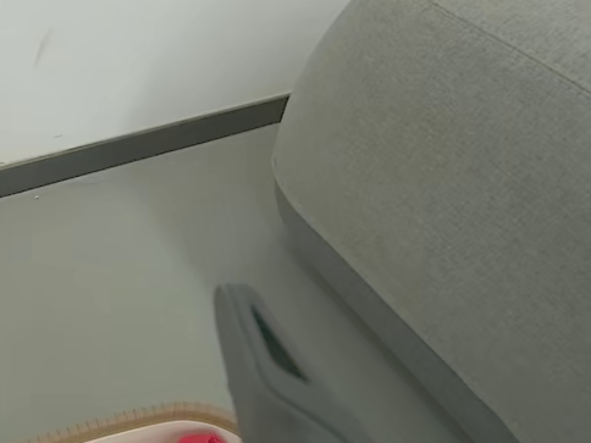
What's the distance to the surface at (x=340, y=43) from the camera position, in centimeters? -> 57.3
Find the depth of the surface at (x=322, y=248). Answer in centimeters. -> 65.0
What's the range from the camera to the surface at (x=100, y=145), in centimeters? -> 77.5
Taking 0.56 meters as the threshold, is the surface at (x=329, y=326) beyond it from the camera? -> yep
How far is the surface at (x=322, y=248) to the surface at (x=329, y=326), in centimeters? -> 10.9
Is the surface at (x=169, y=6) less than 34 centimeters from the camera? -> nope
